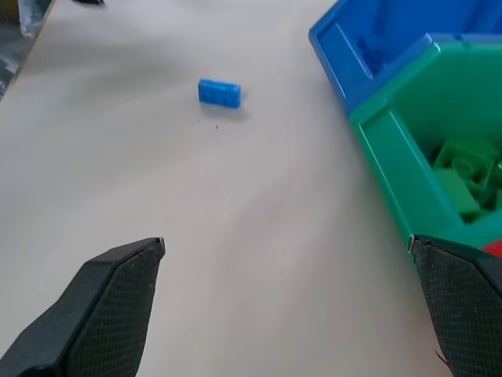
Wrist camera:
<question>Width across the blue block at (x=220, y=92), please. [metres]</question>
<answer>0.018 metres.</answer>
